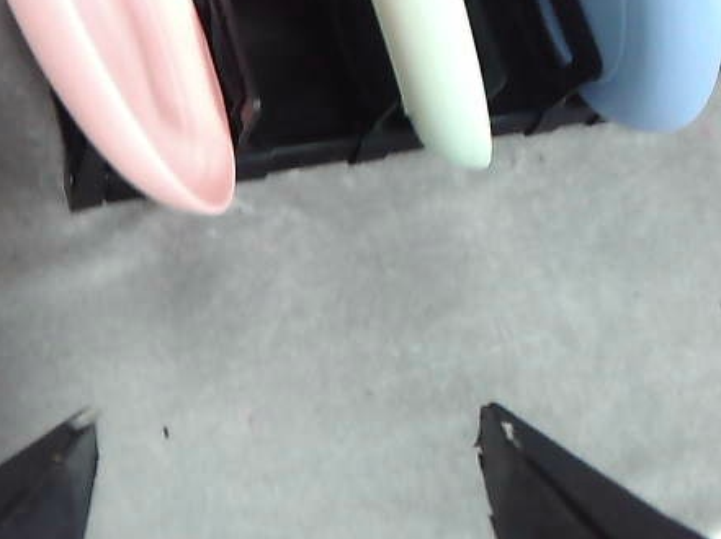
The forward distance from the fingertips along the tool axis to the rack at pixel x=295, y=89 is 324 mm.
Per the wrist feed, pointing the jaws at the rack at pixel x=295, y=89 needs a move up.
